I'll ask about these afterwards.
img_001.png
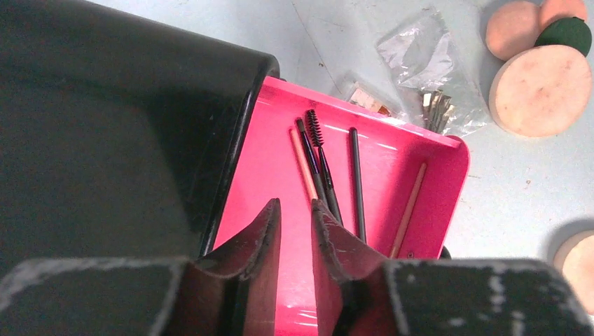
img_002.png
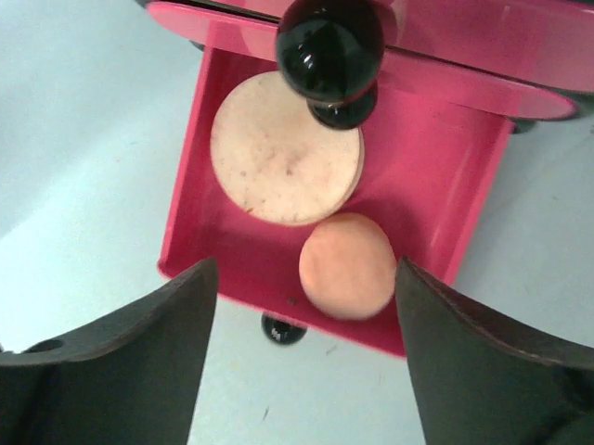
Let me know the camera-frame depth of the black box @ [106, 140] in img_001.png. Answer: Somewhere near 0.152 m.
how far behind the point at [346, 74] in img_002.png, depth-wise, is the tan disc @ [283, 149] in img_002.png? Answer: It's 0.127 m deeper.
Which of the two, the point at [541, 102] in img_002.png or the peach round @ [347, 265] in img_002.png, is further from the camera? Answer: That would be the peach round @ [347, 265] in img_002.png.
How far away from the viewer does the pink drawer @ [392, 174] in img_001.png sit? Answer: Looks like 0.216 m.
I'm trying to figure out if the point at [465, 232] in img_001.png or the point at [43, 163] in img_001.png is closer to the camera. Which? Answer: The point at [43, 163] in img_001.png is the nearer one.
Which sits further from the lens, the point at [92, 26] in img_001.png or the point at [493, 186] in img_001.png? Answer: The more distant is the point at [493, 186] in img_001.png.
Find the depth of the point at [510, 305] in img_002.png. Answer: I'd estimate 0.257 m.
